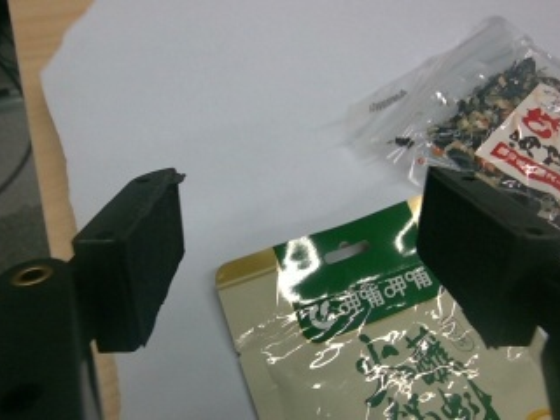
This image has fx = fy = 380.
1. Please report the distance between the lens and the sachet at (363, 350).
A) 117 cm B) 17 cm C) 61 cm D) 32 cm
B)
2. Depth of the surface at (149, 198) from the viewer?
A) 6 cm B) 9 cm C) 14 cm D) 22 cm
B)
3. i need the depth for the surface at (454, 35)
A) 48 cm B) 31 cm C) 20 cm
B)
